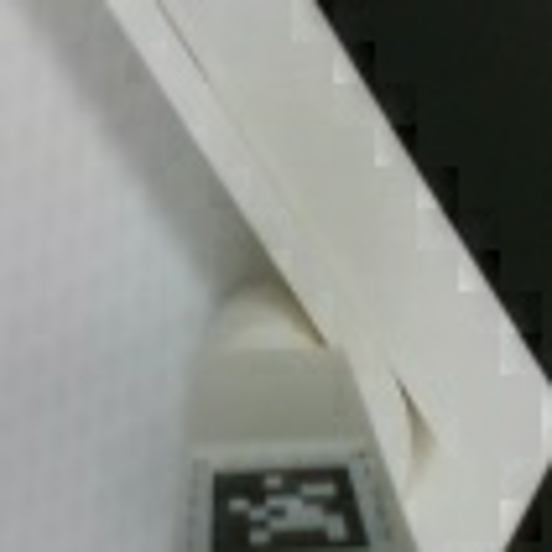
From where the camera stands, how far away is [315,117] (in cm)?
16.6

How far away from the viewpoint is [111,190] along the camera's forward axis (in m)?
0.191

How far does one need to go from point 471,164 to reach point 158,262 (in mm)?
75

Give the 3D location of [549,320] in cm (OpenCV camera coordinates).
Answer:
(6.6, 0.6, 20.1)

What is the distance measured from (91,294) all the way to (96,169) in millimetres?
17

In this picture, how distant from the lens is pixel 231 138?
165mm

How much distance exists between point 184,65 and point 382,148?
41mm

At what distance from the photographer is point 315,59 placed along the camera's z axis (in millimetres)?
164

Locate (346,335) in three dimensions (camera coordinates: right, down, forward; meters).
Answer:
(0.015, 0.007, 0.171)

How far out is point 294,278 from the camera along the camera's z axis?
0.170 m

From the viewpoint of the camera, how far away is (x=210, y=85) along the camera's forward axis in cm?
16.4

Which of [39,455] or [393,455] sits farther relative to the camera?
[39,455]

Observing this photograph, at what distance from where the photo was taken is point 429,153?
0.196 m

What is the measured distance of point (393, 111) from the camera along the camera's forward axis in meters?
0.194

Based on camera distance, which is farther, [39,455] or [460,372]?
[39,455]

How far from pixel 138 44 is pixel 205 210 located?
3.6cm

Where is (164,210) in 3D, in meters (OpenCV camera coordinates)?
(-0.026, -0.009, 0.192)

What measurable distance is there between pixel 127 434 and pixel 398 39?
0.083 m

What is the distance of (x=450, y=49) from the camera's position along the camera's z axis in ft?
0.635

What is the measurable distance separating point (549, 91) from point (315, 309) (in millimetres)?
67
